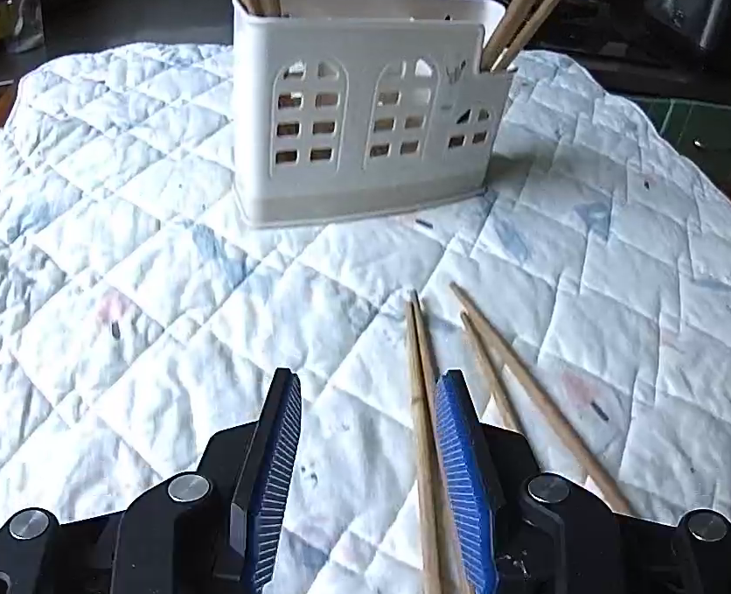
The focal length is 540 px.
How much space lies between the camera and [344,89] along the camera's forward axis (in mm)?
300

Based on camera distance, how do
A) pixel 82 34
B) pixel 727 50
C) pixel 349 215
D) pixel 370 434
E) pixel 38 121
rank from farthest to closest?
pixel 727 50
pixel 82 34
pixel 38 121
pixel 349 215
pixel 370 434

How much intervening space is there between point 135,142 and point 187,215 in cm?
11.9

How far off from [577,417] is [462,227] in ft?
0.541

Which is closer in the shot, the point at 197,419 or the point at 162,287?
the point at 197,419

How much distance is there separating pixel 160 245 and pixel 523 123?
1.256 feet

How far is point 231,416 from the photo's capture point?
9.96 inches

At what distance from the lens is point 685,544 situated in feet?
0.208

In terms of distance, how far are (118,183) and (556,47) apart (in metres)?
0.784

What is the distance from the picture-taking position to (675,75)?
0.878m

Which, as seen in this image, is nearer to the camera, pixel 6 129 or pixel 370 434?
pixel 370 434

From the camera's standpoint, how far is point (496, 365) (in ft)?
0.968

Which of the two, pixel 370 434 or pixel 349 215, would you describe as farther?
pixel 349 215

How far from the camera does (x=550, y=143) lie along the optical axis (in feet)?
1.650

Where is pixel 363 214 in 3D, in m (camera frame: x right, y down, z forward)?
(-0.002, -0.057, 0.376)

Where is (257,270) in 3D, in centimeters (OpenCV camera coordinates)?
(-6.6, -1.6, 32.5)

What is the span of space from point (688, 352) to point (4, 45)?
90.4cm

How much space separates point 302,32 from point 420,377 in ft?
0.637

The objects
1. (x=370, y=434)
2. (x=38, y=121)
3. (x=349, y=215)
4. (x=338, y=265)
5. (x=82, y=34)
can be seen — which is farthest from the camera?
(x=82, y=34)

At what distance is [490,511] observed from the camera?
0.076 m

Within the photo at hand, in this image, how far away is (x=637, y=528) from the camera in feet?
0.235

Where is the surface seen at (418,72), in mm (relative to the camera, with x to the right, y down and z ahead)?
(33, -138, 311)

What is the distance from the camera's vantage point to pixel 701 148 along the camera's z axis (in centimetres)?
98.5
